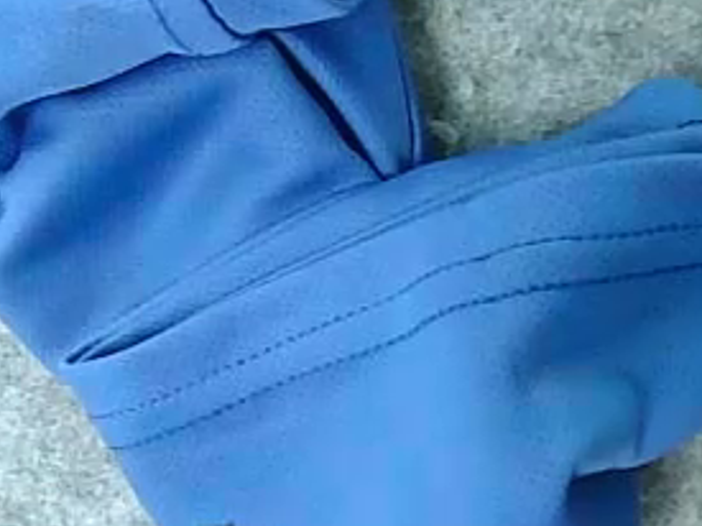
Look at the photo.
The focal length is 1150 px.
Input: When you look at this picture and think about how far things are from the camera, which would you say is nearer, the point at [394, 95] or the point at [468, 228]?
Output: The point at [468, 228], I think.
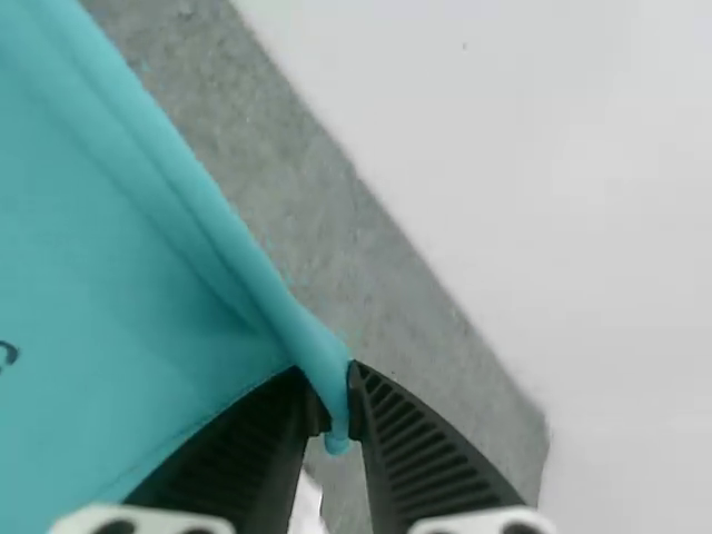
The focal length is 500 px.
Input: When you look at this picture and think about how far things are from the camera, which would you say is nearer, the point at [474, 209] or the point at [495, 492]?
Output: The point at [495, 492], I think.
